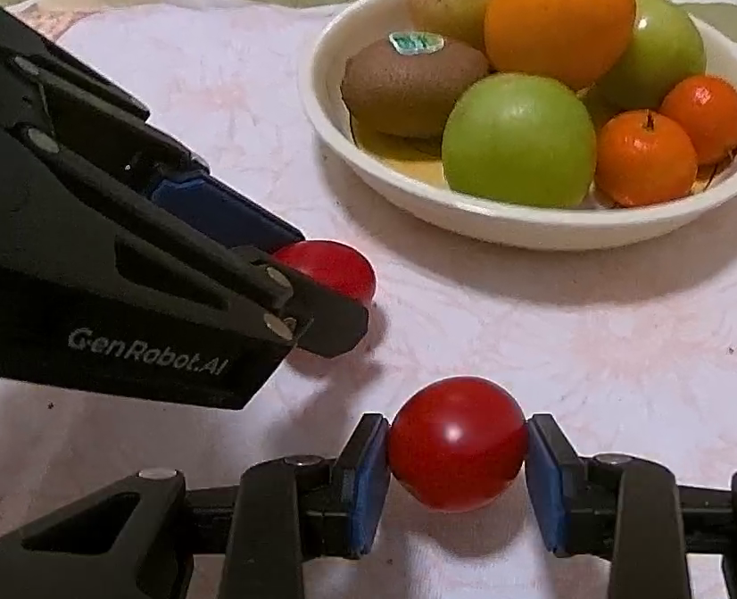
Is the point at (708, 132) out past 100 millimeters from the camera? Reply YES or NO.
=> YES
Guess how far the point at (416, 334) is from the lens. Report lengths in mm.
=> Around 211 millimeters.
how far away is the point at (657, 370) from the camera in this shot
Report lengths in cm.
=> I'd estimate 19.3 centimeters.
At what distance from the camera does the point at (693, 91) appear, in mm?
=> Maybe 225 millimeters.
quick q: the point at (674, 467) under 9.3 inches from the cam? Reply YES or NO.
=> YES
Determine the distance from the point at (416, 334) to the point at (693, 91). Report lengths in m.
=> ~0.142 meters
